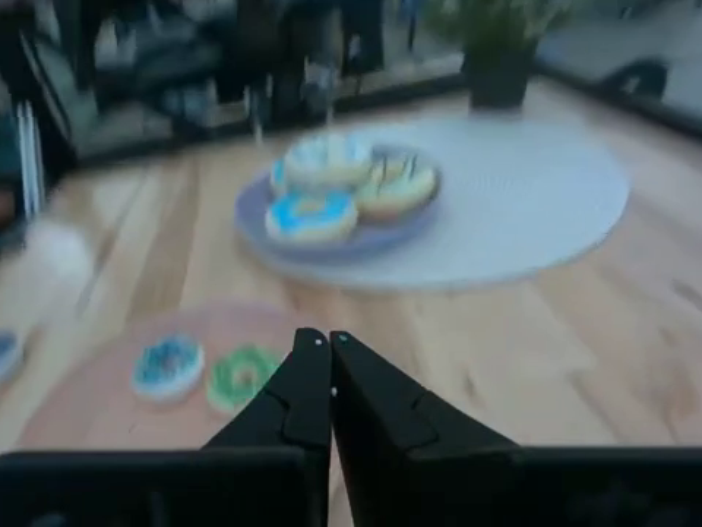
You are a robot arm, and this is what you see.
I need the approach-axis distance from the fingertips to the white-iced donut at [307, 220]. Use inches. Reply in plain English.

Along where the gripper points, the separation between its tips and the white-iced donut at [307, 220] is 11.4 in.

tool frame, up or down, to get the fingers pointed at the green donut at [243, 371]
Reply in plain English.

To aim directly at the green donut at [243, 371], the end effector must shift, in its own frame, down.

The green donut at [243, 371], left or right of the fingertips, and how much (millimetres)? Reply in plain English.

The lateral offset of the green donut at [243, 371] from the gripper fingertips is 34 mm to the left.

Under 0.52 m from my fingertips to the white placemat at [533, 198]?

yes

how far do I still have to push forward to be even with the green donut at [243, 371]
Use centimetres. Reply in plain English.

Along where the gripper points, the separation between its tips and the green donut at [243, 371] is 15.1 cm.

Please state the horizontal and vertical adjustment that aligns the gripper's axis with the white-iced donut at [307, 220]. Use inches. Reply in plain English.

The in-plane displacement from the gripper axis to the white-iced donut at [307, 220] amounts to 0.4 in to the right and 1.9 in down.

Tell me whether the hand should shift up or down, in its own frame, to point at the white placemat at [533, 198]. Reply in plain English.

In the gripper's own frame, the vertical direction toward the white placemat at [533, 198] is down.

